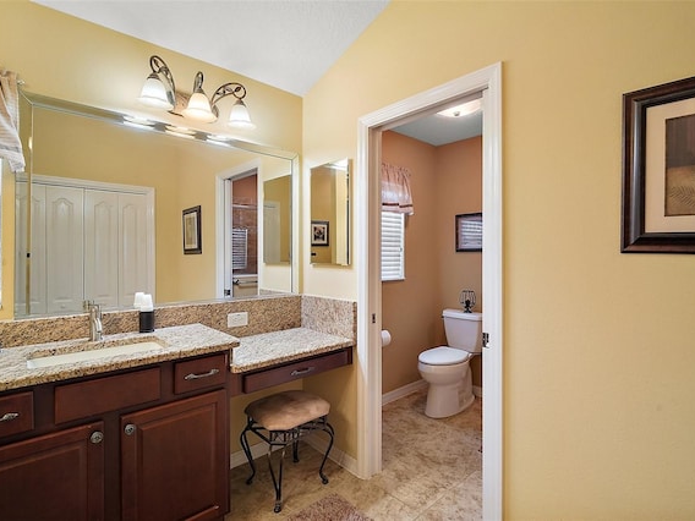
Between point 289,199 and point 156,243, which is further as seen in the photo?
point 289,199

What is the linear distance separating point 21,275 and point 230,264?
998 millimetres

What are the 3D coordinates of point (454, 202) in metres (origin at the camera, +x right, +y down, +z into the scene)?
(1.06, -0.57, 3.55)

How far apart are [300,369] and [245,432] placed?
1.95 ft

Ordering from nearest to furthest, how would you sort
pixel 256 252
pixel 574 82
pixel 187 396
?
pixel 574 82
pixel 187 396
pixel 256 252

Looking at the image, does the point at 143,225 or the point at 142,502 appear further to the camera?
the point at 143,225

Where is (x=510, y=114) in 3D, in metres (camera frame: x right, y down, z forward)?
(0.70, -0.62, 1.53)

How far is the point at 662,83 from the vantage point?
1.16m

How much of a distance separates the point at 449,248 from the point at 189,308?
2.47 m

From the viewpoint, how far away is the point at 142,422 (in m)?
1.50

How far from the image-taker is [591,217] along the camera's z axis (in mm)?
1319

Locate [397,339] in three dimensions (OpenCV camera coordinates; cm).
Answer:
(46, 73, 335)

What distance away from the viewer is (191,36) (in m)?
1.99

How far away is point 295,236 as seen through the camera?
8.58 ft

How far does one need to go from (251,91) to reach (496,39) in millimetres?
1521

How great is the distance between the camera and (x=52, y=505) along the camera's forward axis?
1327mm

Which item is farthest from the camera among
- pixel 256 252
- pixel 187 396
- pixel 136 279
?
pixel 256 252

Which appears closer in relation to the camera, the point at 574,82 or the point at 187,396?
the point at 574,82

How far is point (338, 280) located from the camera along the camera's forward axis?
235 centimetres

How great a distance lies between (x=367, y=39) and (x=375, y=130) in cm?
52

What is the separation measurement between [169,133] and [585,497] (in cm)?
261

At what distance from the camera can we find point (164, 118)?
2.05m

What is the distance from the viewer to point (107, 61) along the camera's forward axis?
186 centimetres
